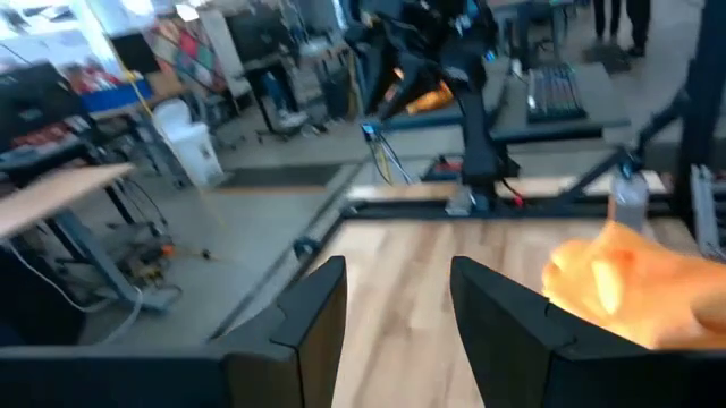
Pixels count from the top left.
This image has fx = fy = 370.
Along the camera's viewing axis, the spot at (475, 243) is 0.78 metres out.
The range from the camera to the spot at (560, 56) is 4.49 metres.
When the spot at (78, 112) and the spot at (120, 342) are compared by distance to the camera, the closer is the spot at (120, 342).
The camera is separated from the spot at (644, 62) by 3.92 metres.
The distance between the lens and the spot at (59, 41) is 4.21 metres.
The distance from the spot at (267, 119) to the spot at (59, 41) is 2.46 metres.
